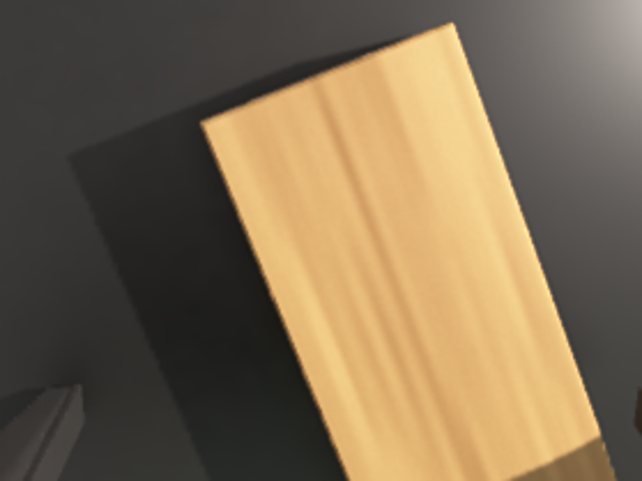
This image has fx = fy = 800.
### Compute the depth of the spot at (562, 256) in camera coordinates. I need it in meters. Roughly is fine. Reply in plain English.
0.15 m from the camera.

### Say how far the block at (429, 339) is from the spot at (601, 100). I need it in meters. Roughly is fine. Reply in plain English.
It's about 0.06 m.

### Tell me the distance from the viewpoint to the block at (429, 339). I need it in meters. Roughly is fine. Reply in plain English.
It's 0.12 m away.

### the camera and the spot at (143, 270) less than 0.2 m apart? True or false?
true

